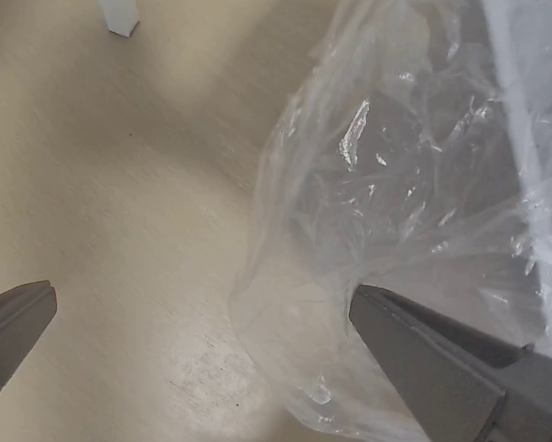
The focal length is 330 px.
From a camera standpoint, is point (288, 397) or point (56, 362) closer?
point (56, 362)

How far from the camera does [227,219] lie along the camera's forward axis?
29.2cm

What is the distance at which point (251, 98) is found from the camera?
0.997 feet

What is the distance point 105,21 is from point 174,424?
0.40 meters

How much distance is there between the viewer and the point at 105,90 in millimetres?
263

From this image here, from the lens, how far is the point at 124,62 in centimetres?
26.9

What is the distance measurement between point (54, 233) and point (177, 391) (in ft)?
0.58

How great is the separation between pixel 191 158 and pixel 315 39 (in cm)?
19.5

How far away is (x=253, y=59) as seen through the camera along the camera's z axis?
0.31m

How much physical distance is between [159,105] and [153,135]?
0.100ft

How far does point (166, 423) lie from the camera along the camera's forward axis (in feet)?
0.89

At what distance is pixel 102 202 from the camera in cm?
26.2

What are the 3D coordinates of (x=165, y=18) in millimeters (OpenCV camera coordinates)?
(-110, -208, 282)

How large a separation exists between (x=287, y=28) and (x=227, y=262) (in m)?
0.25

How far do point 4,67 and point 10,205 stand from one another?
0.15 m

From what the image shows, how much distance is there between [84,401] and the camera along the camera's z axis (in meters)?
0.25

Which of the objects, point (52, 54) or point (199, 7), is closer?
point (52, 54)

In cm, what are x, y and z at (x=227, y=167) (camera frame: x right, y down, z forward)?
(-4.4, -4.8, 29.4)

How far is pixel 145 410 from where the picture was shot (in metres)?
0.27

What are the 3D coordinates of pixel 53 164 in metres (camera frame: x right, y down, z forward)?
(-0.199, -0.043, 0.249)
